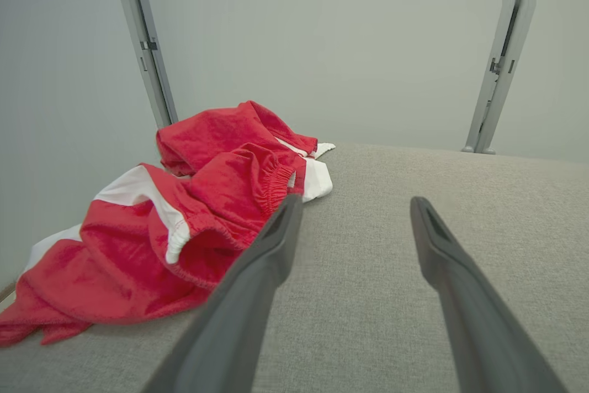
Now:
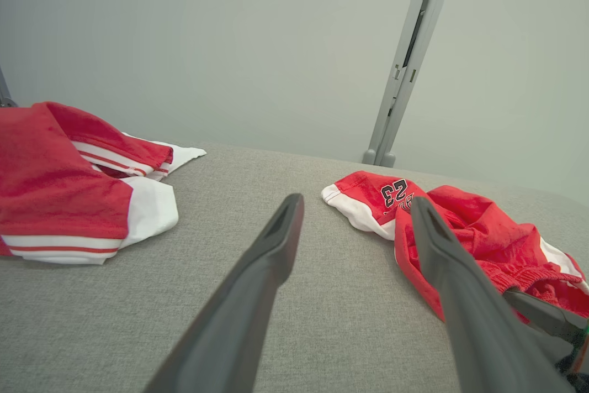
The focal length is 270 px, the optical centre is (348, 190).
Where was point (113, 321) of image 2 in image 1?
[303, 250]
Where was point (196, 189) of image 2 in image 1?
[336, 170]
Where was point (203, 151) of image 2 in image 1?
[333, 145]
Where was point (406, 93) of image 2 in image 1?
[504, 84]
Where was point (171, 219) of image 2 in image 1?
[328, 186]
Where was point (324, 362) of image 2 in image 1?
hidden
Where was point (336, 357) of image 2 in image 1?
hidden
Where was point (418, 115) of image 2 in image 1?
[520, 106]
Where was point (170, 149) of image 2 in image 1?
[316, 140]
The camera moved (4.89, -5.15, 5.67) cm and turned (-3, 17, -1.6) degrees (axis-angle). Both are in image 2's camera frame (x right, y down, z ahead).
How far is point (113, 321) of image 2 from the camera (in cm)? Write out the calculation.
Same point in image 1: (303, 250)
Lens distortion: too large to triangulate
Depth by eye ≈ 18.7 cm
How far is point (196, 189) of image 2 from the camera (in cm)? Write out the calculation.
Same point in image 1: (336, 170)
Lens distortion: small
With the camera's turn undone = (336, 170) rotated by (3, -17, 1.6) degrees = (253, 152)
Parallax in x = 253 - 196 = 57 px
Pixels from centre = 253 - 348 = -95 px
Depth = (focal length * move right - pixels from centre * move ahead) / parallax = (270 * 4.89 - (-95) * 5.67) / 57 = (1320.3 - (-538.65)) / 57 = 1858.95 / 57 = 32.6 cm
